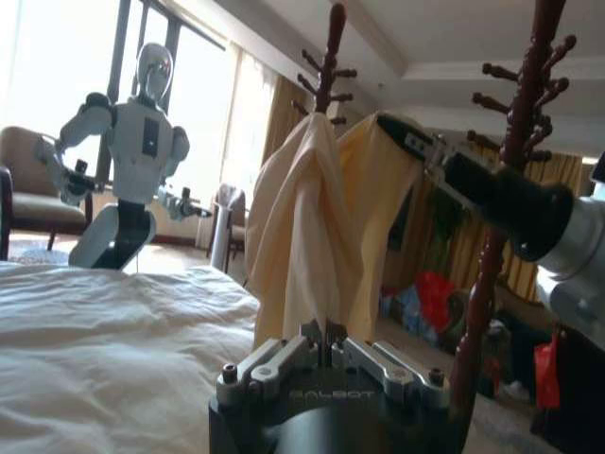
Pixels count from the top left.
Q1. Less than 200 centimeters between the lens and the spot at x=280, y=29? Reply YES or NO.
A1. NO.

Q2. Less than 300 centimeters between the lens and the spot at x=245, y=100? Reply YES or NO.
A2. NO.

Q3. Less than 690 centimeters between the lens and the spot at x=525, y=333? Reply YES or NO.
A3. YES.

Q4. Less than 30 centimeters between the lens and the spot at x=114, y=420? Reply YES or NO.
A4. NO.

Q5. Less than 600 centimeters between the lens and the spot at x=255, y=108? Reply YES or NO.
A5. YES.

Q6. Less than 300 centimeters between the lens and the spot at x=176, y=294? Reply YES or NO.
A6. YES.

